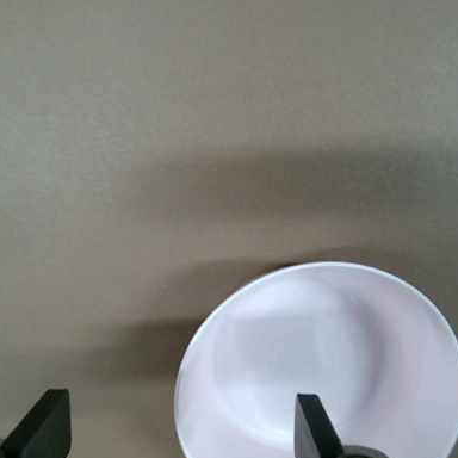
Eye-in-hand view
<question>camera image wise should i go up or down to be aiming at the white bowl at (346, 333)</question>
<answer>up</answer>
<question>In this picture, the white bowl is left of the gripper or right?</question>
<answer>right</answer>
<question>If we only count the gripper's forward direction, how far is the white bowl from the fingertips? Answer in cm.</question>
<answer>5.7</answer>
